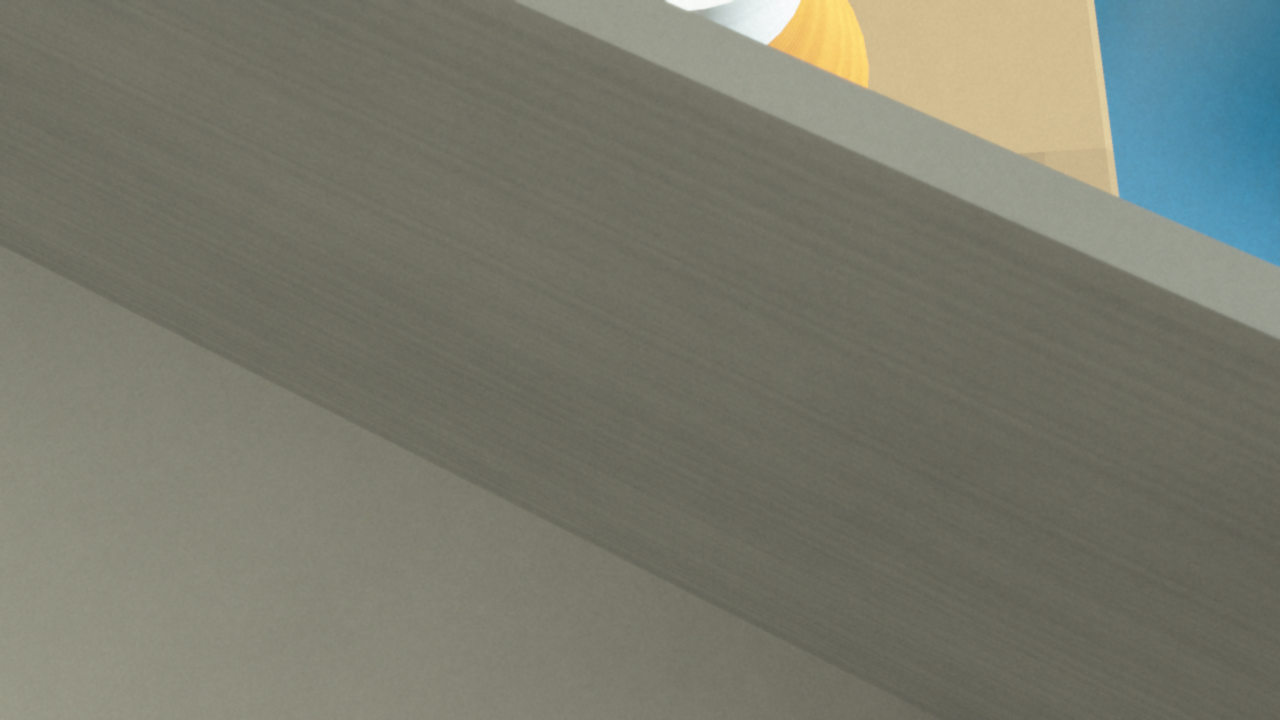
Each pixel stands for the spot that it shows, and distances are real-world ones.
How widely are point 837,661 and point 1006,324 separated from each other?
0.483ft

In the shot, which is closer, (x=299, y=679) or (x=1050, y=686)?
(x=1050, y=686)

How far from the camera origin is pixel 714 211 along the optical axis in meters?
0.115

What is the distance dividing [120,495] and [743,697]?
0.366ft

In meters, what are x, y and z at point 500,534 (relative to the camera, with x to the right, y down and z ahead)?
(-0.024, 0.030, 0.260)

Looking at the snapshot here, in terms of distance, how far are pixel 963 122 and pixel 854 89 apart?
197 mm

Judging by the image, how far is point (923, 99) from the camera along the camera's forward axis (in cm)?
29.0

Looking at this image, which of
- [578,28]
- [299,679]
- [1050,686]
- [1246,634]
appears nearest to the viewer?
[578,28]

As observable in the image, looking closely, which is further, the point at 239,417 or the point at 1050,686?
the point at 239,417

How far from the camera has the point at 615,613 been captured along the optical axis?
255mm

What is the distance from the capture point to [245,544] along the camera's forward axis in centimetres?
26.0

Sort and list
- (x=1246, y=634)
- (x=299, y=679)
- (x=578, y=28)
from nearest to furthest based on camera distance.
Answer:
(x=578, y=28)
(x=1246, y=634)
(x=299, y=679)

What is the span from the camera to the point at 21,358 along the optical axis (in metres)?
0.272

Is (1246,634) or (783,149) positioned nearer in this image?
(783,149)

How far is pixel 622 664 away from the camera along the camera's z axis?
0.252m

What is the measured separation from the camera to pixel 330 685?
252 mm

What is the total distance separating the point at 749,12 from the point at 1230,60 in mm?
939

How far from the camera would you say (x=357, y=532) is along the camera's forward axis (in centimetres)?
26.0

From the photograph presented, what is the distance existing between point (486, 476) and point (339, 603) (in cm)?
3.4

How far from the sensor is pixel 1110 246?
0.310 feet

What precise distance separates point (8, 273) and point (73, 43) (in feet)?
0.449

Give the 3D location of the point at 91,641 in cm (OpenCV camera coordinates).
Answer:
(-9.1, 4.7, 25.5)

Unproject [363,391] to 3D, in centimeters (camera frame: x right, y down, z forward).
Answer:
(-4.3, 0.5, 23.8)
